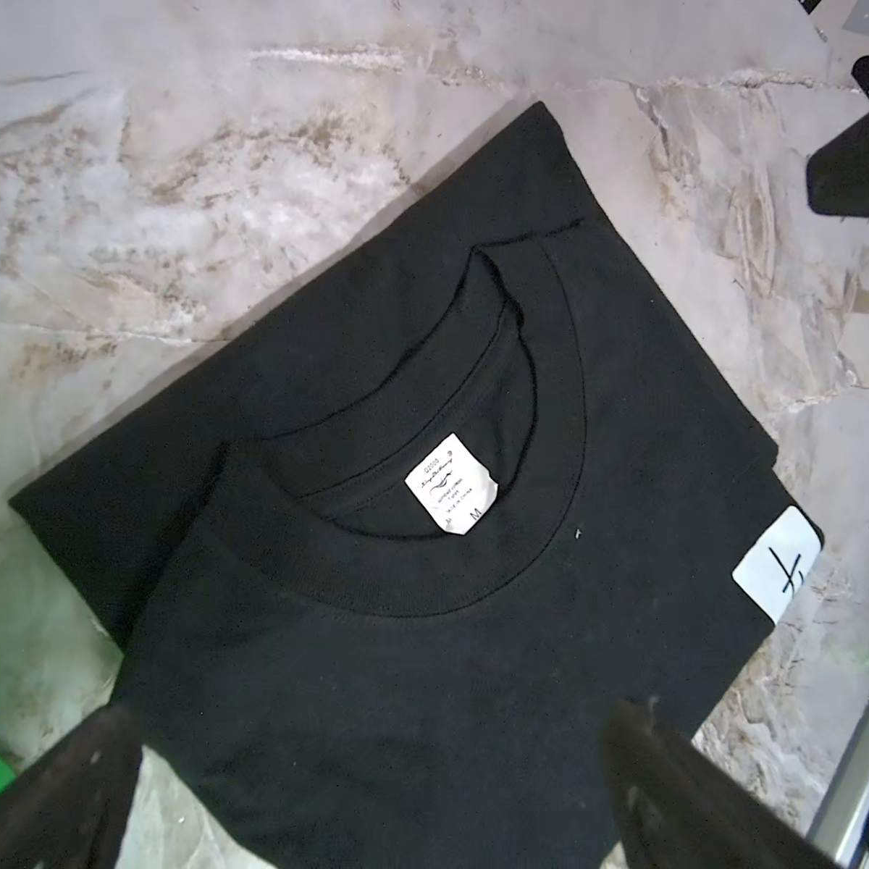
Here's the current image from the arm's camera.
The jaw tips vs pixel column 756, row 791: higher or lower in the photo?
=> Higher.
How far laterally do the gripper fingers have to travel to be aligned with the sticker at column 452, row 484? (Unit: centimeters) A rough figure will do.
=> right 3
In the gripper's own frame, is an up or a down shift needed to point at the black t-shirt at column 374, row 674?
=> down
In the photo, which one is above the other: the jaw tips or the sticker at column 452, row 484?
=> The sticker at column 452, row 484.
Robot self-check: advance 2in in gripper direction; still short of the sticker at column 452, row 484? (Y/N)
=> Y.
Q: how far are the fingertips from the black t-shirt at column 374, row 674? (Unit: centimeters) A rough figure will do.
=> 8
